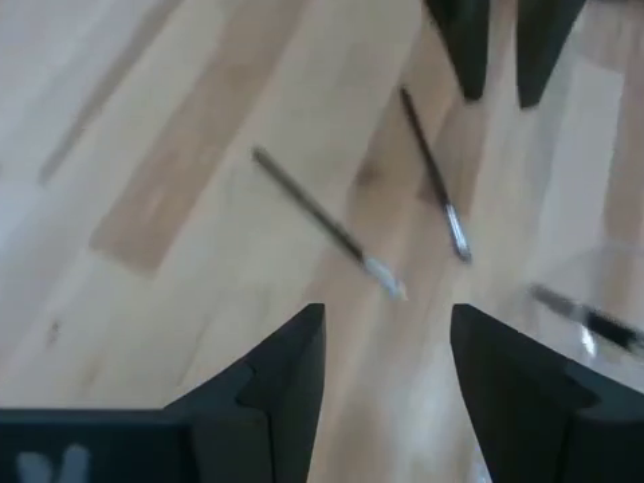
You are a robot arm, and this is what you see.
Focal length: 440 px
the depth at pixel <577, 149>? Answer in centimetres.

31.5 centimetres.

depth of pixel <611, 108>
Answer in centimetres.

33.1 centimetres.

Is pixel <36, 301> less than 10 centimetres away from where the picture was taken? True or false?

False.

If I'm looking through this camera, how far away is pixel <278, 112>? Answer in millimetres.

308 millimetres.

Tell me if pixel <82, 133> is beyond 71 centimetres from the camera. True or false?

False.

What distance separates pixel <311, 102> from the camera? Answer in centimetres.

31.3 centimetres.

